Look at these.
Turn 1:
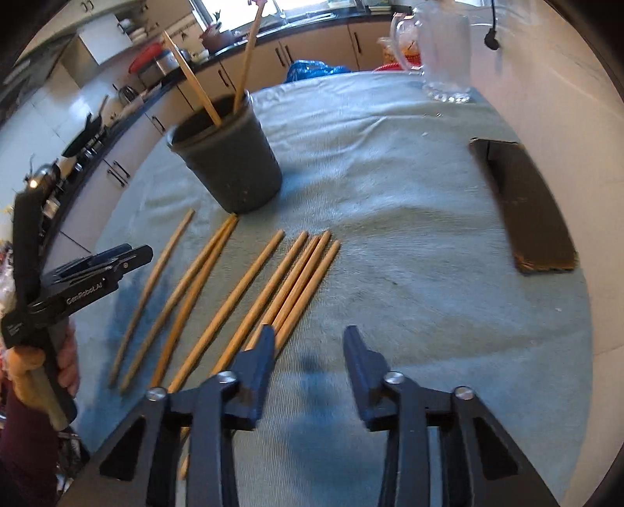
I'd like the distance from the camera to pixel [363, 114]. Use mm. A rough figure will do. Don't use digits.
two hundred sixty millimetres

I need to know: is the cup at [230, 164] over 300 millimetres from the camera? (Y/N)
N

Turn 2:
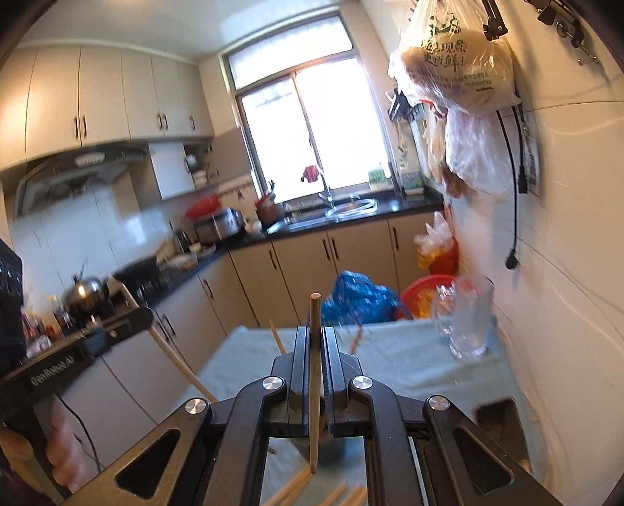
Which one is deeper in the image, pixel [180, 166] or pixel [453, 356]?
pixel [180, 166]

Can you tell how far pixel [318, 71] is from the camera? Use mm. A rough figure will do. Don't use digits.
one thousand six hundred fifty-two millimetres

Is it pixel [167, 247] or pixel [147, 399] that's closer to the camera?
pixel [147, 399]

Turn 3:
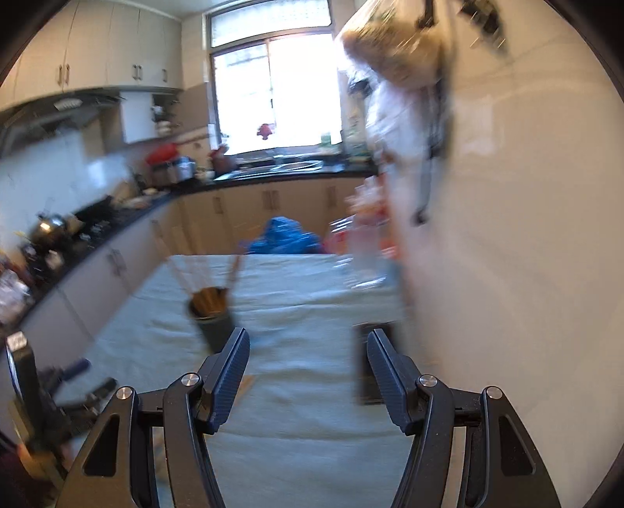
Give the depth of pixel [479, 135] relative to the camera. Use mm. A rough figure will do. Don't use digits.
two hundred ninety millimetres

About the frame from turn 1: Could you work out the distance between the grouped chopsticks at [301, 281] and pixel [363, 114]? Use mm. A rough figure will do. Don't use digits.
two hundred thirty-nine millimetres

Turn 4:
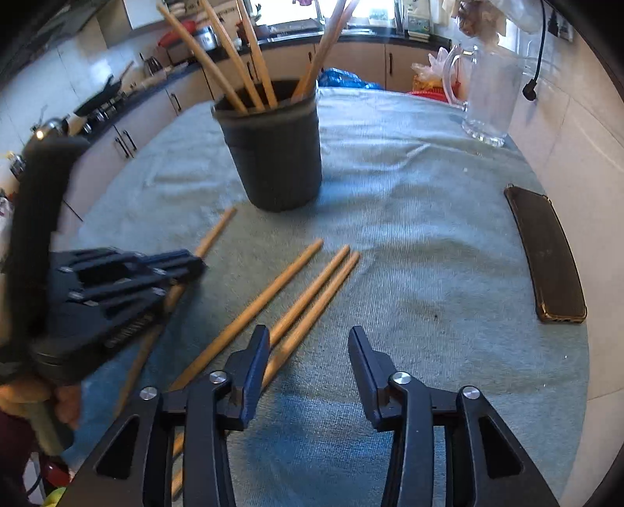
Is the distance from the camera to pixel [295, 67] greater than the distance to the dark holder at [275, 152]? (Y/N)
Y

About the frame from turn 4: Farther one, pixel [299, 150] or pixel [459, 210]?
pixel [459, 210]

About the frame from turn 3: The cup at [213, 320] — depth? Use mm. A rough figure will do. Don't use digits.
three hundred forty-seven millimetres

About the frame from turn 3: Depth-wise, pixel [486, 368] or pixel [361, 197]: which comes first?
pixel [486, 368]

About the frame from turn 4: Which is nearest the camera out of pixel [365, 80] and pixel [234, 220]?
pixel [234, 220]

